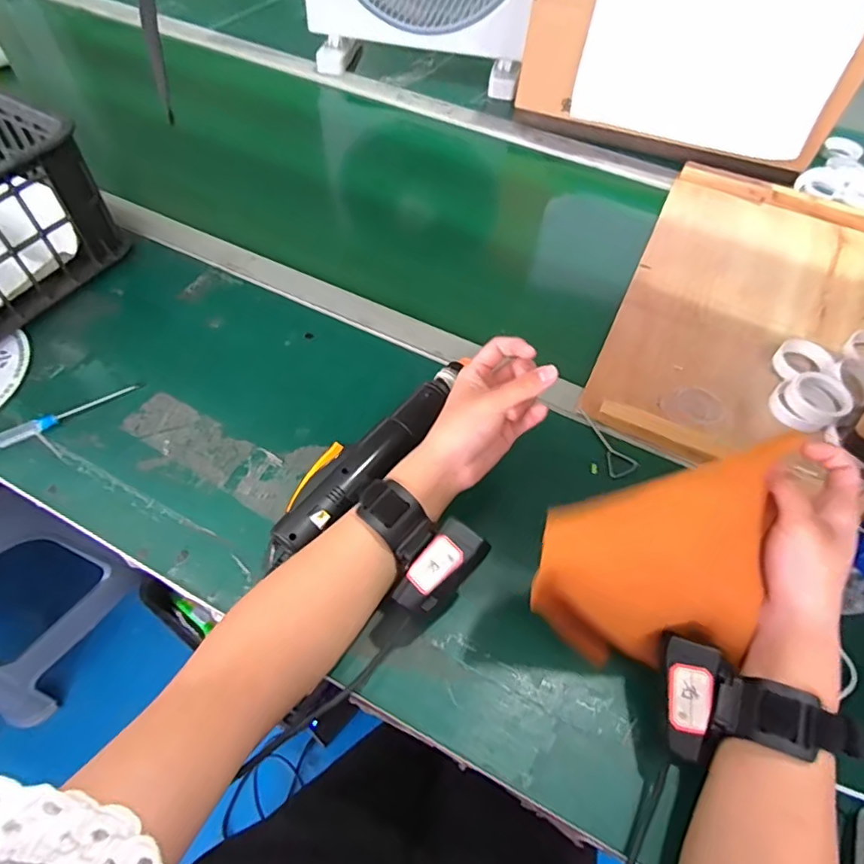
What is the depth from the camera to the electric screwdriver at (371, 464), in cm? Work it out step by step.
Edge pixels: (268, 547), (467, 359)
True span parallel to the image plane ≈ 23.6 cm
Span in pixels = √((467 - 268)² + (547 - 359)²) = 274 px
Focal length ≈ 530 px
Distance = focal length × true span / span in pixels = 530 × 23.6 / 274 = 45.6 cm
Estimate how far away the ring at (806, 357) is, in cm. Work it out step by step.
Edge pixels: (771, 363), (837, 361)
True span parallel to the image plane ≈ 6.8 cm
Span in pixels = √((837 - 771)² + (363 - 361)²) = 66 px
Distance = focal length × true span / span in pixels = 530 × 6.8 / 66 = 54.6 cm
